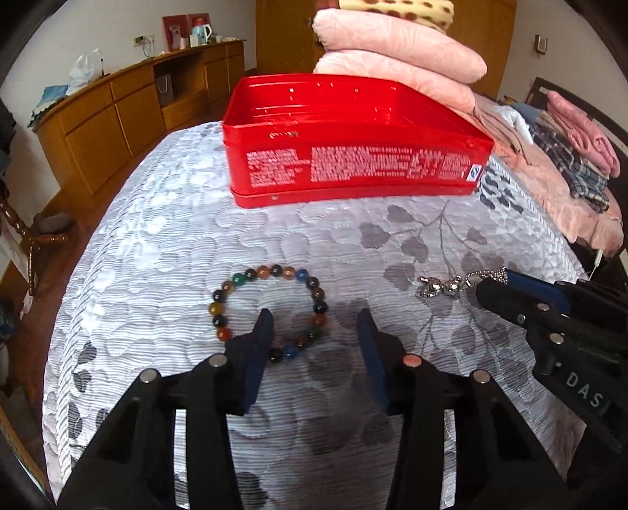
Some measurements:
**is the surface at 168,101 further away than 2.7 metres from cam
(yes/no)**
No

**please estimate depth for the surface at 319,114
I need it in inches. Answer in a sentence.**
In this image, the depth of the surface at 319,114 is roughly 12.5 inches.

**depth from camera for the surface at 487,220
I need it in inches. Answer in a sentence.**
Along the camera's viewing axis, the surface at 487,220 is 7.6 inches out.

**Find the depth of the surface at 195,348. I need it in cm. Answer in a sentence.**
In camera coordinates, the surface at 195,348 has a depth of 11.2 centimetres.

